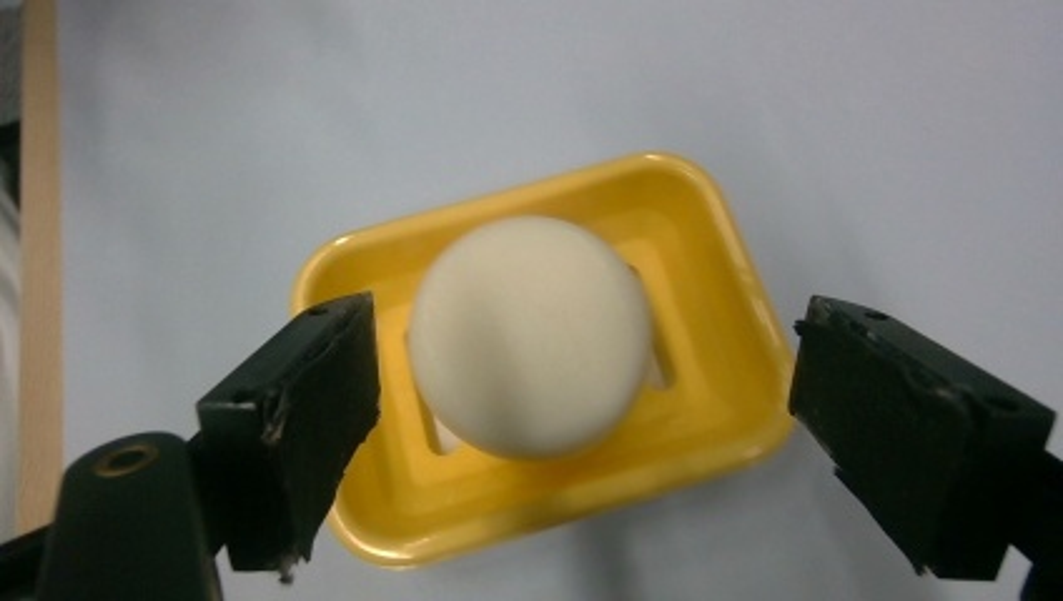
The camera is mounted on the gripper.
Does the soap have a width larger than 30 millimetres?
Yes.
